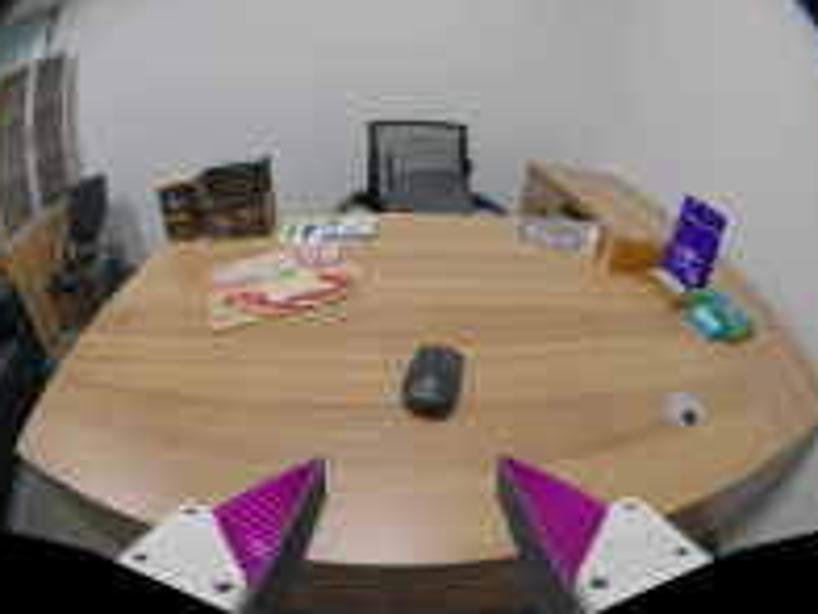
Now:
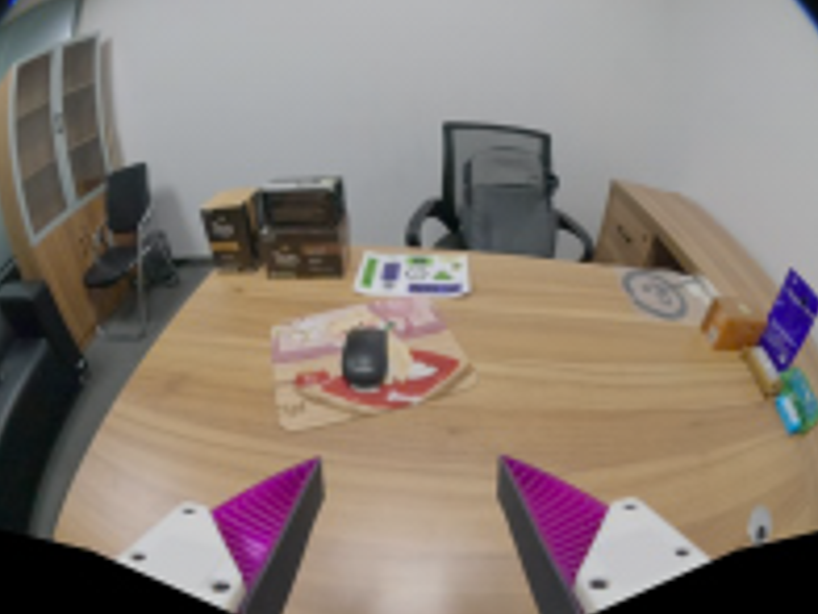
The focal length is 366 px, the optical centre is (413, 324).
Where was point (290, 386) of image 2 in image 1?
[219, 304]
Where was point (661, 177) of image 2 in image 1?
[583, 160]
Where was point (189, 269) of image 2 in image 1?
hidden
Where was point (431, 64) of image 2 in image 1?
[361, 71]
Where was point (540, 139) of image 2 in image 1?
[457, 131]
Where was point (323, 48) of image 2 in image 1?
[264, 61]
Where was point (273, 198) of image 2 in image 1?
[215, 173]
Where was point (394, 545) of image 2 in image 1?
[289, 398]
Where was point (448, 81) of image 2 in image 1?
[376, 86]
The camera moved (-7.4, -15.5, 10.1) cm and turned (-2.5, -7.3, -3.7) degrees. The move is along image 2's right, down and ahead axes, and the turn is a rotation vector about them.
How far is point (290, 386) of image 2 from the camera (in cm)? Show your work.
In image 1: (219, 304)
Lens distortion: too large to triangulate
Depth ≈ 45.6 cm
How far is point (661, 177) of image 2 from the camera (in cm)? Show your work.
In image 1: (583, 160)
Lens distortion: too large to triangulate
Depth ≈ 148.1 cm
